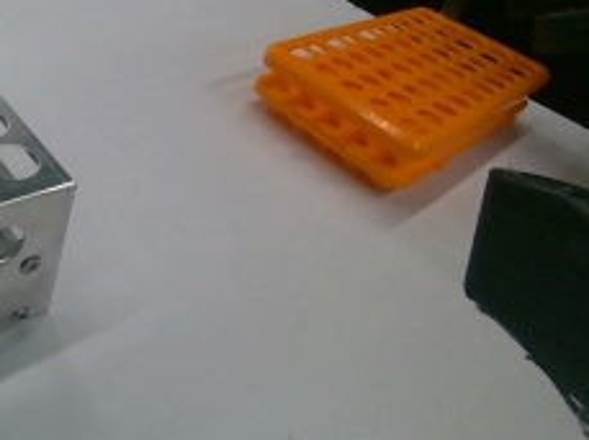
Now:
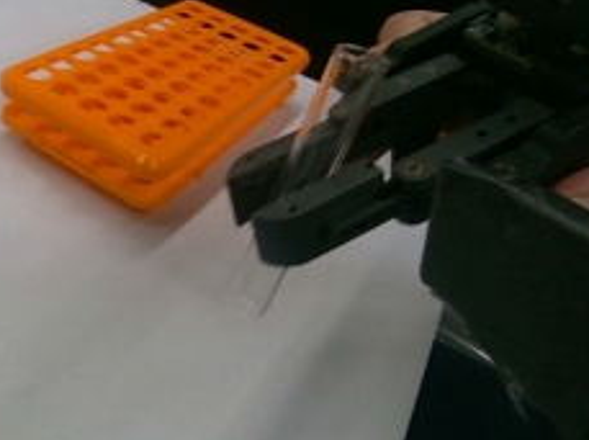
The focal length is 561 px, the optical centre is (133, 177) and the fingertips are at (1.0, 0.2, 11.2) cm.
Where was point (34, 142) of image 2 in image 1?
[286, 113]
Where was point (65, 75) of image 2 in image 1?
[322, 57]
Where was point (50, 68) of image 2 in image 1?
[308, 49]
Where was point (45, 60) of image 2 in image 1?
[303, 42]
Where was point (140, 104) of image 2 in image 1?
[394, 92]
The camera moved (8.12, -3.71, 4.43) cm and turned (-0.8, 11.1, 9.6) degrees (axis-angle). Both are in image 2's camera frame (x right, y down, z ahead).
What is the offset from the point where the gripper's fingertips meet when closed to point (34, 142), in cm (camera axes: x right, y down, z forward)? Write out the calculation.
Match in image 1: (286, 113)
Lens distortion: small
With the camera's turn undone = (286, 113) rotated by (0.8, -11.1, -9.6) degrees = (161, 92)
Disparity in x = 161 - 34 = 127 px
Pixels from centre = 161 - 133 = 28 px
Depth = (focal length * move right - pixels from centre * move ahead) / disparity = (561 * 8.12 - 28 * 4.43) / 127 = (4555.32 - 124.04) / 127 = 4431.28 / 127 = 34.9 cm
Right of the camera = (x - centre x) * depth / focal length = (34 - 133) * 34.9 / 561 = -6.2 cm
Down from the camera = (y - centre y) * depth / focal length = (142 - 177) * 34.9 / 561 = -2.2 cm
Offset = (right, down, depth) - fingertips = (-6.2, -2.2, 34.9) - (1.0, 0.2, 11.2) = (-7.2, -2.4, 23.7) cm
Between the fingers? no
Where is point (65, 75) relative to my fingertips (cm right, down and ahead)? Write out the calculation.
Match in image 1: (322, 57)
Lens distortion: small
With the camera's turn undone = (322, 57) rotated by (0.8, -11.1, -9.6) degrees = (186, 34)
Disparity in x = 186 - 65 = 121 px
Pixels from centre = 186 - 133 = 53 px
Depth = (focal length * move right - pixels from centre * move ahead) / disparity = (561 * 8.12 - 53 * 4.43) / 121 = (4555.32 - 234.79) / 121 = 4320.53 / 121 = 35.7 cm
Right of the camera = (x - centre x) * depth / focal length = (65 - 133) * 35.7 / 561 = -4.3 cm
Down from the camera = (y - centre y) * depth / focal length = (75 - 177) * 35.7 / 561 = -6.5 cm
Offset = (right, down, depth) - fingertips = (-4.3, -6.5, 35.7) - (1.0, 0.2, 11.2) = (-5.3, -6.7, 24.5) cm
Between the fingers? no
